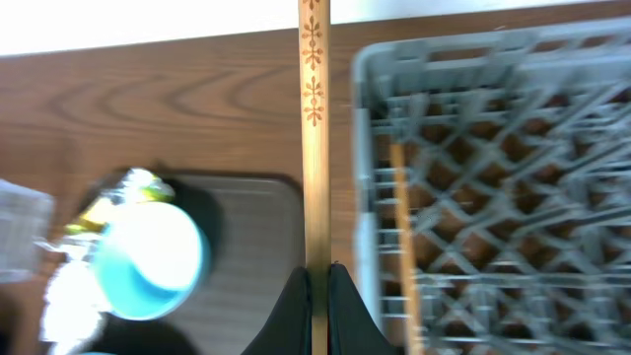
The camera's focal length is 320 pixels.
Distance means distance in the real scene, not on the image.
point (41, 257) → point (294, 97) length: 38.4 cm
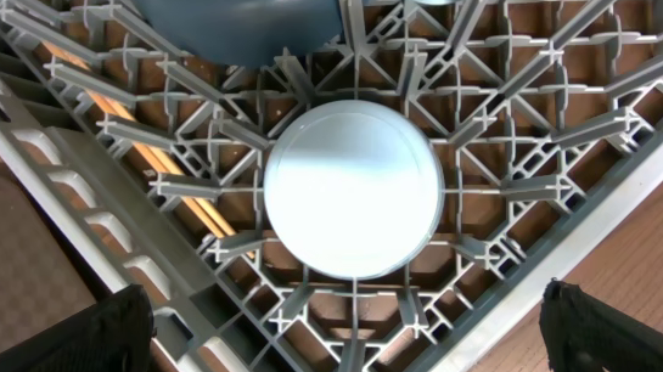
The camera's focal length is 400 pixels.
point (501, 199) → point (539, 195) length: 5.0 cm
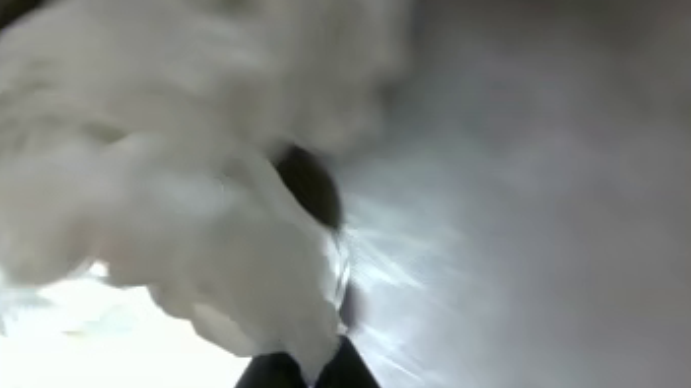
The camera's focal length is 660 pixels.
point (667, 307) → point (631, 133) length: 3.8 cm
